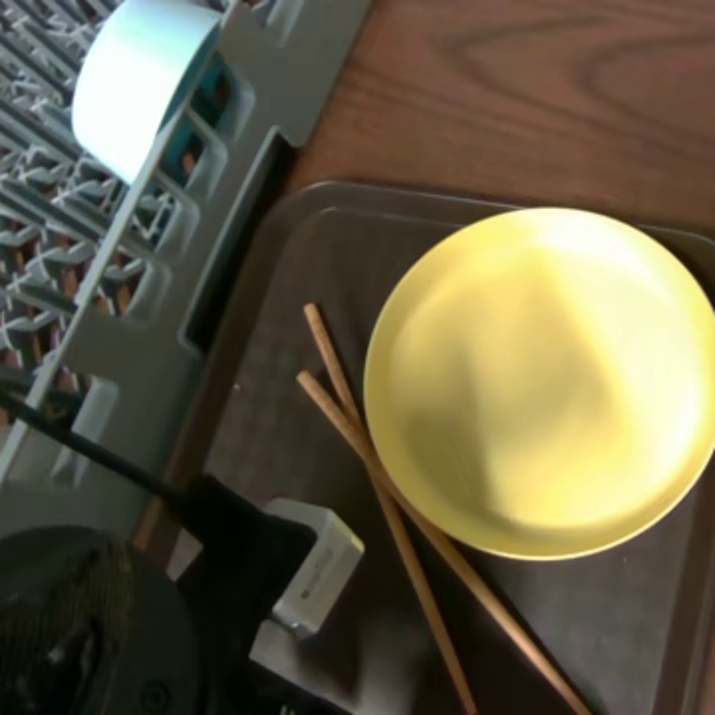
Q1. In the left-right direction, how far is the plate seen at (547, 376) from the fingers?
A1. 0.055m to the right or so.

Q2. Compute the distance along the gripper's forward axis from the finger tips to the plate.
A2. Close to 0.240m.

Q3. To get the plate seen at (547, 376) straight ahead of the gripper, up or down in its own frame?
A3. Move down.

